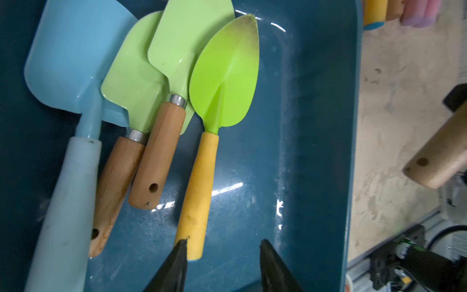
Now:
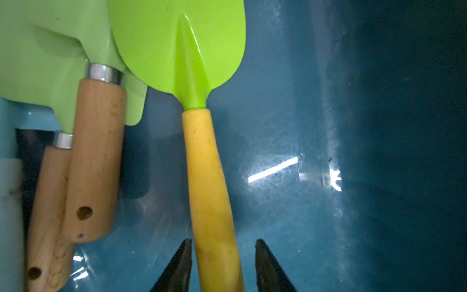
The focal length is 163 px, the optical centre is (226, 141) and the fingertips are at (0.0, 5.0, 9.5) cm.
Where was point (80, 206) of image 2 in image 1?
[152, 182]
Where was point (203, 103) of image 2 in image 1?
[217, 132]
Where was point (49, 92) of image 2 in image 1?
[130, 100]
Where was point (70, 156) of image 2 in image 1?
[143, 148]
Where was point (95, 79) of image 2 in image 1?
[175, 104]
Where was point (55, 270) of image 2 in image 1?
[106, 234]
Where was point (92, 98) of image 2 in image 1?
[172, 115]
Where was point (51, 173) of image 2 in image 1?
[126, 157]
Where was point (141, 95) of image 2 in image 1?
[189, 117]
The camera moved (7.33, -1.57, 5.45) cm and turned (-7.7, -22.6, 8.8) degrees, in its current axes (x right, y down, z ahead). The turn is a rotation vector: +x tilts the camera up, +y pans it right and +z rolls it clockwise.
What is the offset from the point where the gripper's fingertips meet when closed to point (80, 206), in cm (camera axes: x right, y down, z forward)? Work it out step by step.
Same point in image 1: (152, 182)
Lens distortion: small
With the camera's turn undone = (152, 182) rotated by (7.7, 22.6, -8.8) degrees = (226, 162)
Parallax in x = 226 − 80 = 146 px
Pixels from centre = 226 − 226 = 0 px
Depth = (focal length × move right − pixels from centre × move ahead) / parallax = (163 × 7.33 − 0 × 5.45) / 146 = (1194.79 − 0) / 146 = 1194.79 / 146 = 8.2 cm
Right of the camera ≈ -7.3 cm
Down from the camera ≈ 3.0 cm
From the fingertips = (right, down, depth) − fingertips = (-7.3, 3.0, 8.2) − (0.0, 5.0, 9.5) = (-7.3, -2.0, -1.3) cm
Would the fingertips close on that exact spot? no
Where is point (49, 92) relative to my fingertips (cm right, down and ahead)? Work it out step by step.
Same point in image 1: (130, 100)
Lens distortion: small
With the camera's turn undone = (130, 100) rotated by (7.7, 22.6, -8.8) degrees = (196, 92)
Parallax in x = 196 − 49 = 147 px
Pixels from centre = 196 − 226 = -30 px
Depth = (focal length × move right − pixels from centre × move ahead) / parallax = (163 × 7.33 − (-30) × 5.45) / 147 = (1194.79 − (-163.5)) / 147 = 1358.29 / 147 = 9.2 cm
Right of the camera ≈ -10.0 cm
Down from the camera ≈ -2.6 cm
From the fingertips = (right, down, depth) − fingertips = (-10.0, -2.6, 9.2) − (0.0, 5.0, 9.5) = (-10.0, -7.6, -0.3) cm
Would the fingertips close on that exact spot? no
